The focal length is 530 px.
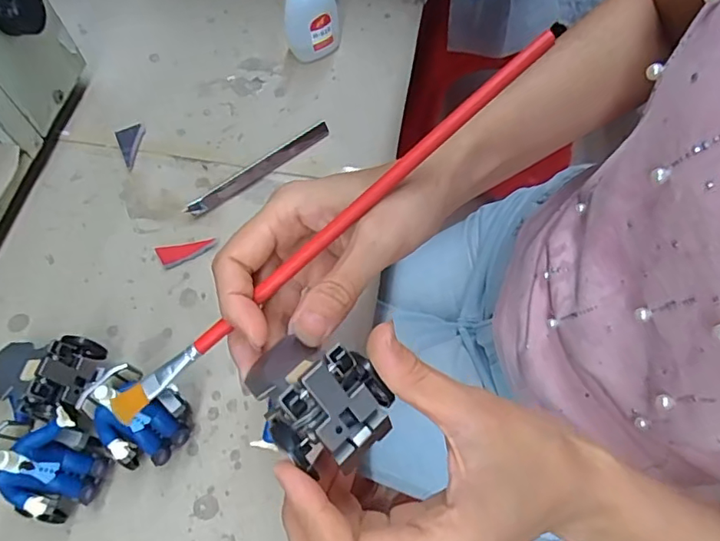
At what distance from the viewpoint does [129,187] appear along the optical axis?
1.314 ft

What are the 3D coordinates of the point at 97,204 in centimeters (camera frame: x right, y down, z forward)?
(-19.4, -4.9, 39.5)

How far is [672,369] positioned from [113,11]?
51.8cm

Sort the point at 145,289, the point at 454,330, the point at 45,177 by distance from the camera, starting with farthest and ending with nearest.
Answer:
the point at 454,330, the point at 45,177, the point at 145,289

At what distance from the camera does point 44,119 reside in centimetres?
39.8

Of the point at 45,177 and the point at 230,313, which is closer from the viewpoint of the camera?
the point at 230,313

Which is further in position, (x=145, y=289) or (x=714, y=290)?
(x=145, y=289)

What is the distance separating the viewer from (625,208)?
11.18 inches

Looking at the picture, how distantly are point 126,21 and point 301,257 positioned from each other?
1.195ft

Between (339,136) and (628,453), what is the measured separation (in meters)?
0.31

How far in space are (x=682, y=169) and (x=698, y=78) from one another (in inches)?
1.49

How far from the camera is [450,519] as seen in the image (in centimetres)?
18.3

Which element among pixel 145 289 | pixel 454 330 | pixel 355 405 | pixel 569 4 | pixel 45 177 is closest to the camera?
pixel 355 405

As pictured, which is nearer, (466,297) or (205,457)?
(205,457)

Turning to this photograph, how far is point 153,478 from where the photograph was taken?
317 millimetres

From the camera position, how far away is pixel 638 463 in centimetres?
35.2

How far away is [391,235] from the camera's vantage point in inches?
9.26

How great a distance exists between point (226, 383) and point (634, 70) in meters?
0.32

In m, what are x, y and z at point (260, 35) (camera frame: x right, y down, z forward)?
(-0.087, -0.205, 0.467)

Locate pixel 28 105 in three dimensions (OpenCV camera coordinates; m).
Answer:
(-0.235, -0.117, 0.380)

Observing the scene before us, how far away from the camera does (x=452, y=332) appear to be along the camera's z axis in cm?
51.4

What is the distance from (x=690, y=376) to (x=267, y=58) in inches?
15.23

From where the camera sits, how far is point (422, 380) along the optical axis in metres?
0.21
